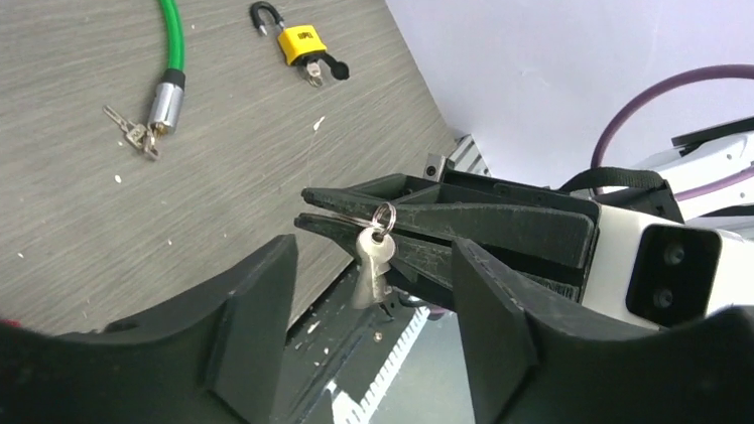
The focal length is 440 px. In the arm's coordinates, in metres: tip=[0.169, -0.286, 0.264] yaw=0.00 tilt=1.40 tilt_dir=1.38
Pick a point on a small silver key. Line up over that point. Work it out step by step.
Small silver key: at (370, 262)
Spot straight below the gripper: (109, 321)
Gap right in the image ≈ 0.026 m
Gap up in the image ≈ 0.005 m
Image right, in the arm's axes = (cos(yaw), sin(yaw)) = (cos(0.00), sin(0.00)) = (1.000, 0.000)
Image up, in the arm's axes = (-sin(yaw), cos(yaw)) = (0.000, 1.000)
Move = gap right × image right + gap up × image up = 0.026 × (1.000, 0.000) + 0.005 × (0.000, 1.000) = (0.026, 0.005) m
Goal = tip + move = (0.169, -0.286) + (0.026, 0.005) = (0.195, -0.281) m
Distance to move = √(0.026² + 0.005²) = 0.026 m
Lined up to begin with (within 0.02 m)? 0.026 ≥ 0.02, so no
